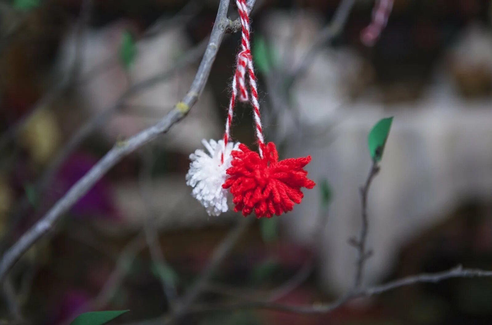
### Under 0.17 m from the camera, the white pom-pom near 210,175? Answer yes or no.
no

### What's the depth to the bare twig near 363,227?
about 0.331 m

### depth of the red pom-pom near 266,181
about 0.275 m

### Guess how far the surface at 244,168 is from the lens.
about 0.274 m

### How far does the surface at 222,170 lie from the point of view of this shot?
about 0.282 m

